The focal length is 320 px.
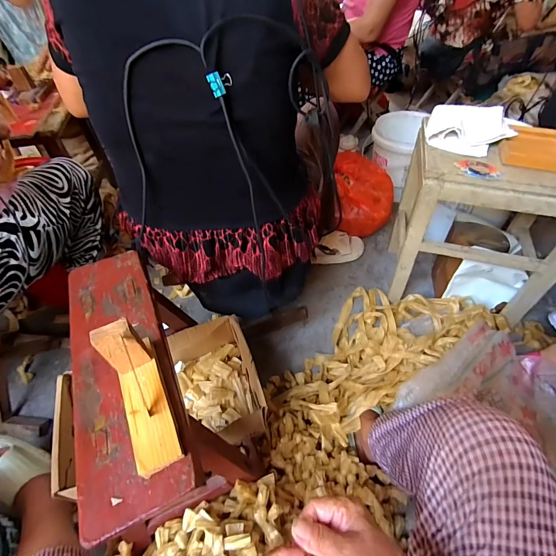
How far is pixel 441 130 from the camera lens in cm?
67.6

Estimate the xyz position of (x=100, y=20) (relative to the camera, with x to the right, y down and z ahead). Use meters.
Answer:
(-0.206, -0.298, 0.370)

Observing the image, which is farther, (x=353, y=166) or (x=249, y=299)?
(x=353, y=166)

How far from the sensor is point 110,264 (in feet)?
1.840

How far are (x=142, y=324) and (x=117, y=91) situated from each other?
0.312m

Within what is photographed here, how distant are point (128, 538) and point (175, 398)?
250 millimetres

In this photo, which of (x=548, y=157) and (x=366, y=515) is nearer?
(x=366, y=515)

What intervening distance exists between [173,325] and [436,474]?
0.497 metres

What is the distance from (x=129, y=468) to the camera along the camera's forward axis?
36.1 cm

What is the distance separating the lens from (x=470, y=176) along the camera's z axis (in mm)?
612

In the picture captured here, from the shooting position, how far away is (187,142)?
1.467 feet

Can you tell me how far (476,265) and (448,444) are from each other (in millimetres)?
575

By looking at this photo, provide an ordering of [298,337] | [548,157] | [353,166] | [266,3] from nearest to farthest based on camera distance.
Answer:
[266,3], [548,157], [298,337], [353,166]

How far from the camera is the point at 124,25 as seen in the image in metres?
0.373

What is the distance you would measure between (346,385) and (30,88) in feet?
4.170

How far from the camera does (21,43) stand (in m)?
1.178

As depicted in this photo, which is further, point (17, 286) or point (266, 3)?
point (17, 286)

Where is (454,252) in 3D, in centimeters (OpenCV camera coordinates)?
(42.1, -6.0, 75.7)

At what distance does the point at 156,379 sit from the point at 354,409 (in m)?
0.460

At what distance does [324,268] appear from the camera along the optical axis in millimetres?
1084

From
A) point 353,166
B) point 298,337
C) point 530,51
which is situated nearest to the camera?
point 298,337

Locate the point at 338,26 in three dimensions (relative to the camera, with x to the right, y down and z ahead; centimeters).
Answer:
(9.6, -39.6, 49.3)

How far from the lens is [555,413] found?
591 mm
